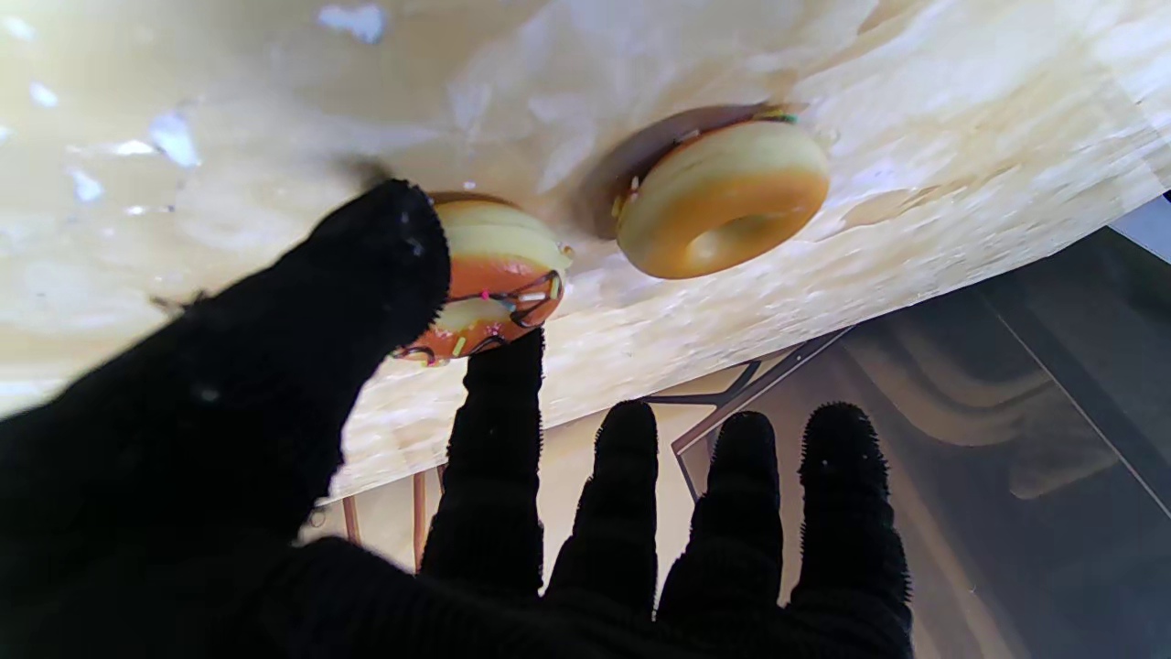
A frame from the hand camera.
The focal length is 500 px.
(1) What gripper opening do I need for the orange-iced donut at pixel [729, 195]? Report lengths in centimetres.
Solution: About 4.9 centimetres.
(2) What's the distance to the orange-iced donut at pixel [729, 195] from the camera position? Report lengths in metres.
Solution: About 0.107 metres.
